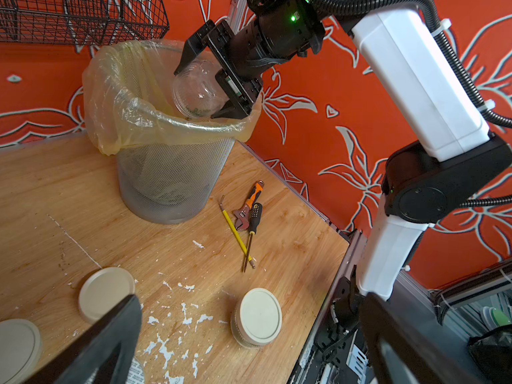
### How far to the side of the end effector does the lid at (108, 286) lie?
left by 24cm

### how far is the lid at (108, 286) in front of gripper along the direction its pointing
~20cm

